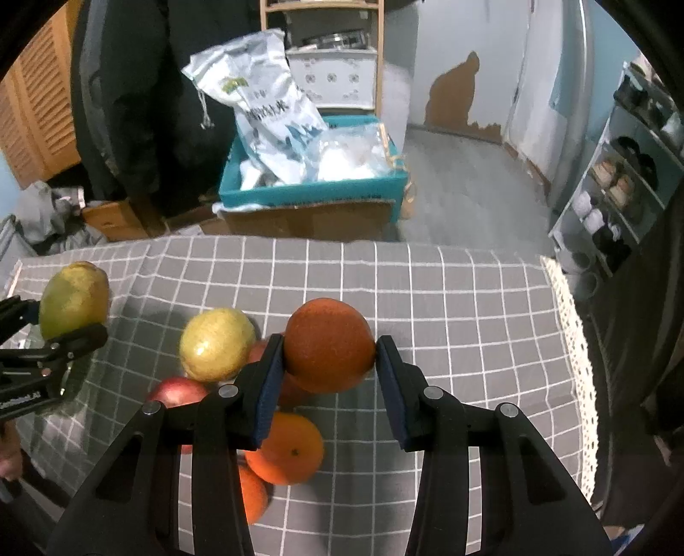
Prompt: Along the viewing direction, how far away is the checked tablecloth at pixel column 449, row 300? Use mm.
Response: 284 mm

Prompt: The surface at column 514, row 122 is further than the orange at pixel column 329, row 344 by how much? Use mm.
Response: 1054 mm

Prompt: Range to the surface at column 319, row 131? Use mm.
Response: 530 mm

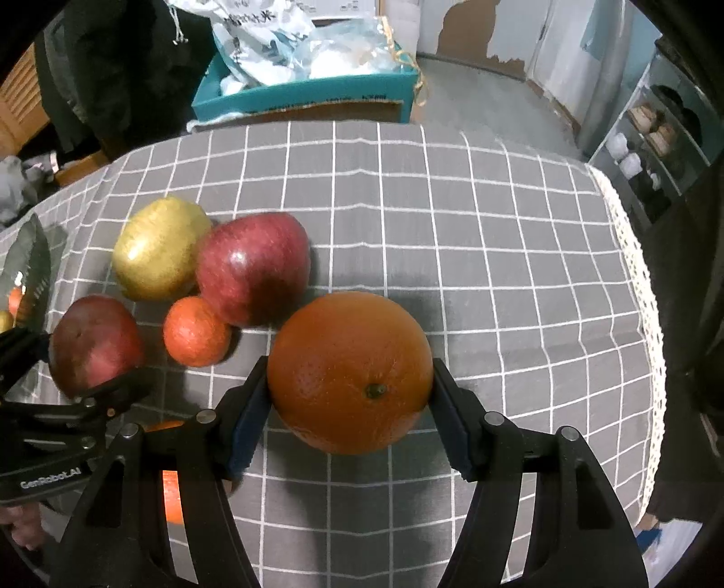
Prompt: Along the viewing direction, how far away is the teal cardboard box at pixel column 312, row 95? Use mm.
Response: 334 mm

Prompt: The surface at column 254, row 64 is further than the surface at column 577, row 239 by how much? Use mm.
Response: 135 mm

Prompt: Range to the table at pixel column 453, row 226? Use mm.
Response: 207 mm

